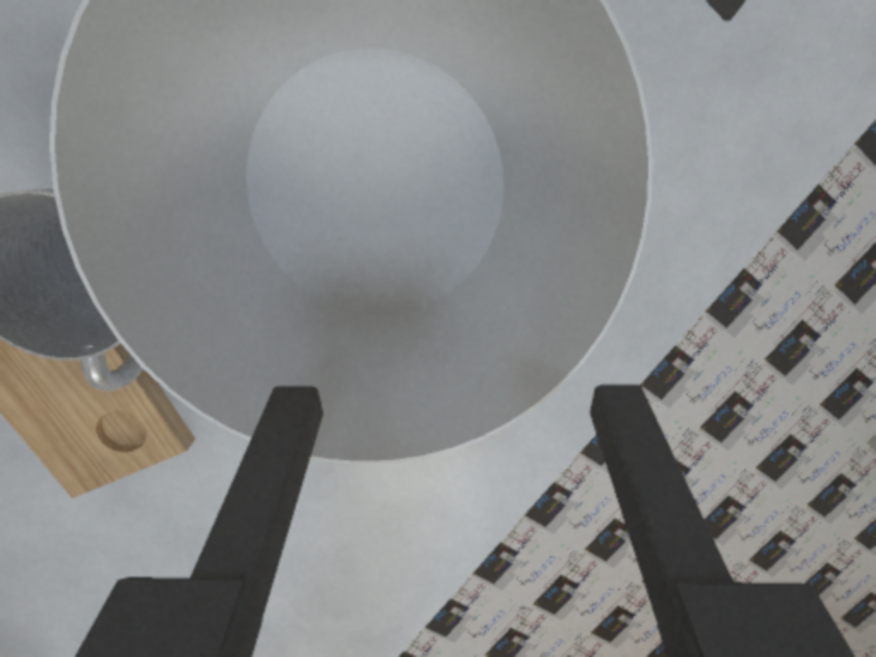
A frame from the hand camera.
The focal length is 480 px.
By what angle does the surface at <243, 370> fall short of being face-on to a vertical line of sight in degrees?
85
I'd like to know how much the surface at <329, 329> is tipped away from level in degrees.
71
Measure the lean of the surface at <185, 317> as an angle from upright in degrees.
5
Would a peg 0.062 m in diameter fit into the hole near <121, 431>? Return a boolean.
False
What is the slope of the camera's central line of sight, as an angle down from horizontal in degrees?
70
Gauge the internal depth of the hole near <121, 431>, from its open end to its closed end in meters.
0.007
